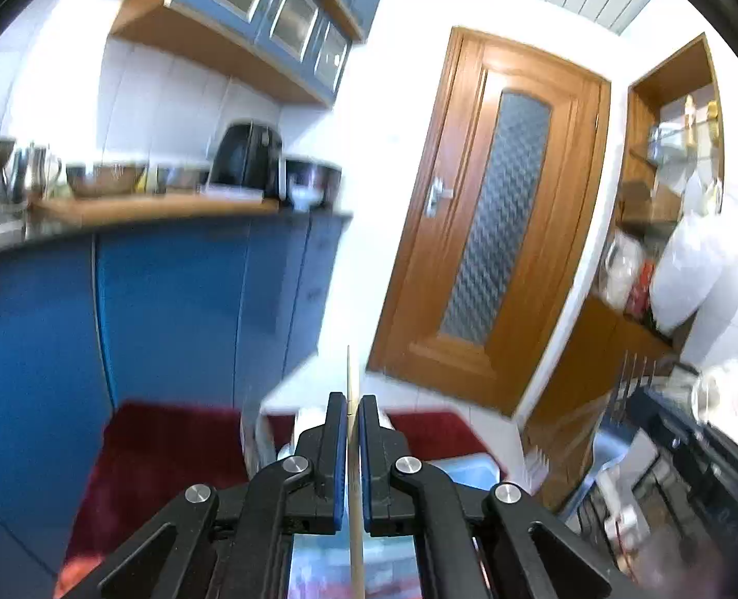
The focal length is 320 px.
Estimate depth: pixel (120,201). (Unit: centimeters) In camera coordinates, pixel (120,201) has a depth of 46.0 centimetres.
Estimate depth: pixel (137,103). (Unit: centimeters) In camera coordinates, pixel (137,103) has a depth of 68.2 centimetres.
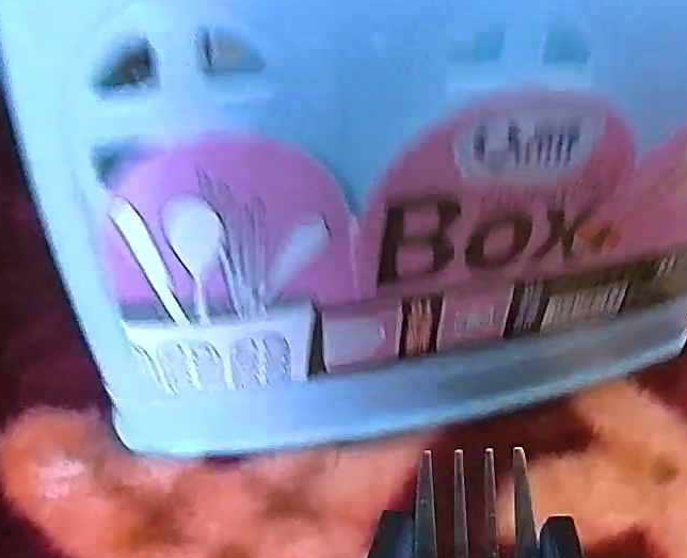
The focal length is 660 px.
Estimate depth: pixel (579,323). (Unit: centimeters) In camera coordinates, pixel (579,323) has a depth of 17.3 centimetres.
Estimate depth: pixel (220,477). (Unit: centimeters) In camera coordinates, pixel (220,477) has a depth of 16.4 centimetres.
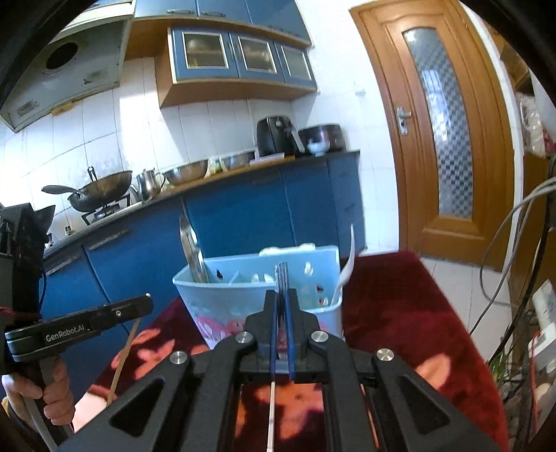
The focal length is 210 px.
Estimate depth: pixel (356,308). (Unit: centimeters) In camera coordinates, pixel (356,308) has a depth of 32.2 centimetres.
Estimate depth: pixel (376,152). (Unit: centimeters) In camera coordinates, pixel (376,152) has a depth of 128.5 centimetres.
